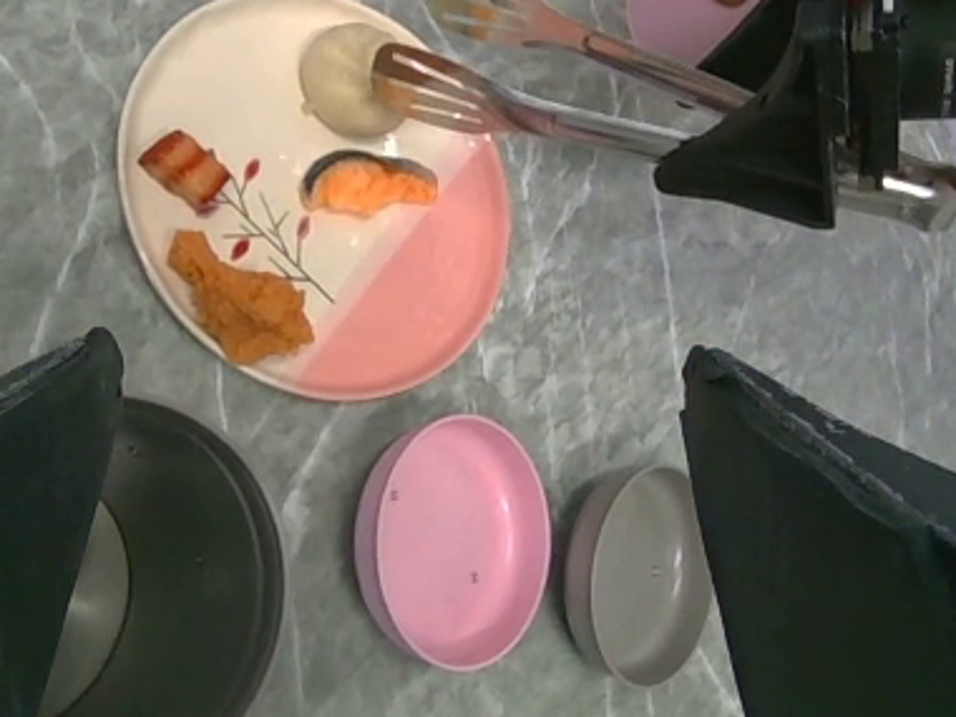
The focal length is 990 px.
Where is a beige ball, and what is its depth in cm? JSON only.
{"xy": [348, 74], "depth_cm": 47.5}
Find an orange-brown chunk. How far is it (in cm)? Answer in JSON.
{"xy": [247, 305], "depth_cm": 40.5}
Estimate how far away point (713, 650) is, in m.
0.549
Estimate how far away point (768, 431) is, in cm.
11.1
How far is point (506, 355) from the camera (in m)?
0.527
